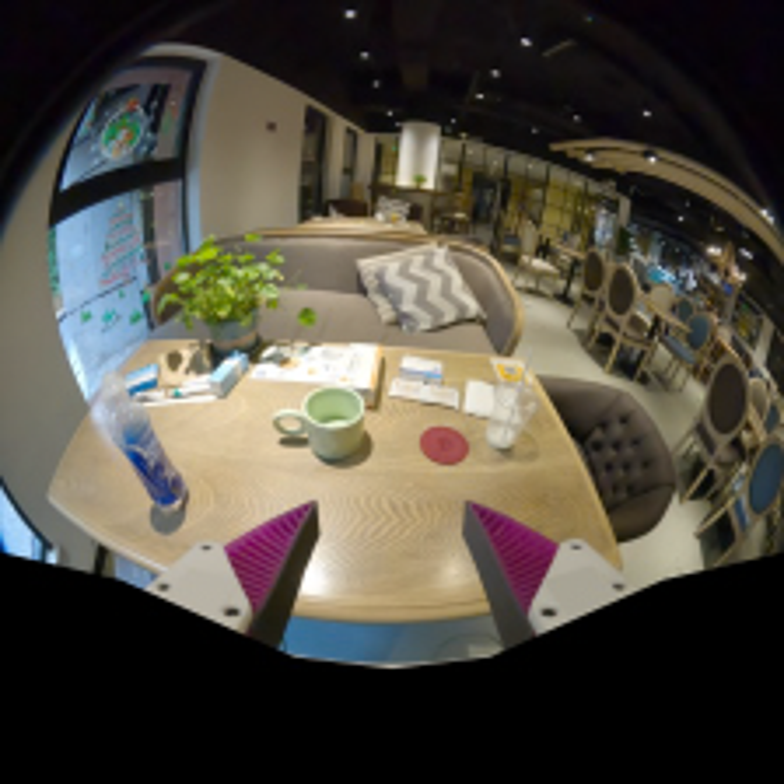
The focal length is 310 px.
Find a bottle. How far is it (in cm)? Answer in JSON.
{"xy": [166, 477], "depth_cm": 33.9}
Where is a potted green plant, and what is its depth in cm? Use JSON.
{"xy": [222, 288], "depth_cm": 55.9}
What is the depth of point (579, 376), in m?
2.200
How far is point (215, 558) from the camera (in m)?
0.081
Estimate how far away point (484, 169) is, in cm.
465.0
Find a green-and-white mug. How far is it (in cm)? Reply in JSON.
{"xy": [327, 414], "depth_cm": 54.2}
